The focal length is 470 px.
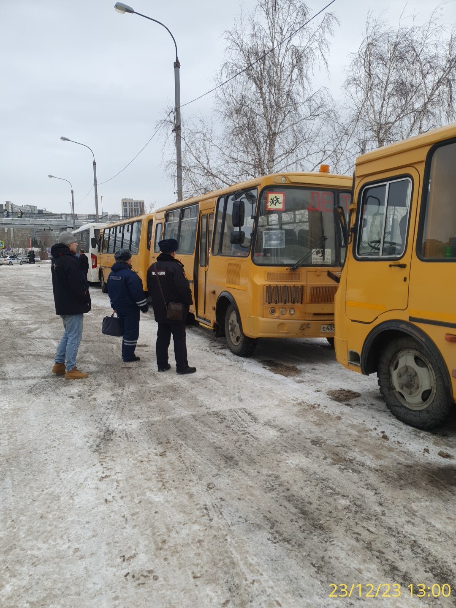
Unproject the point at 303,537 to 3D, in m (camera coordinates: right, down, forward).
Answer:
(0.45, 1.39, 2.82)

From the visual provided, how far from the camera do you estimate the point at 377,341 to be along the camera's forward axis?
4.92m

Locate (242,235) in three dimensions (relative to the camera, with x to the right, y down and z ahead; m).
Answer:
(0.22, -1.05, 7.26)

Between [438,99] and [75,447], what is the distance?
1695 centimetres

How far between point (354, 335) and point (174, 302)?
2.51 m

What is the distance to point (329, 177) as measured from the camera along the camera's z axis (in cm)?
721

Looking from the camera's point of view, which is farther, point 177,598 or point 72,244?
point 72,244

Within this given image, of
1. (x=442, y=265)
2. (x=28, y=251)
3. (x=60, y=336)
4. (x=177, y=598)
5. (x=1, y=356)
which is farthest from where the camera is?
(x=28, y=251)

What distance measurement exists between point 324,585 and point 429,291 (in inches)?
103

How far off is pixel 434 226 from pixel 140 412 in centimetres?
338

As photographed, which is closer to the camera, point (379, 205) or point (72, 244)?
point (379, 205)

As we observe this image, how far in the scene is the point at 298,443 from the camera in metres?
4.20

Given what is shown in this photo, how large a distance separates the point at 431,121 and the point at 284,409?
14969 millimetres

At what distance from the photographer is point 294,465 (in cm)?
376

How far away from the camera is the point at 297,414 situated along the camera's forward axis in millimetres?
4941

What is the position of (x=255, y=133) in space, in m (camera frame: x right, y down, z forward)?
(1.02, -6.39, 17.75)

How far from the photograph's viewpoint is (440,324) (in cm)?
403

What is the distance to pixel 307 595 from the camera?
2.37 meters

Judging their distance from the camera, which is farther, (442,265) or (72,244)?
(72,244)

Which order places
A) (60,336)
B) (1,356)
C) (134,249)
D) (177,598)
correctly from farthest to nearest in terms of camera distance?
(134,249) → (60,336) → (1,356) → (177,598)

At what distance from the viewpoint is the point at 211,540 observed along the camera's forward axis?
279 cm

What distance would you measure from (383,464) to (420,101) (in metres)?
16.3

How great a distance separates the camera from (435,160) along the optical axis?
407 centimetres
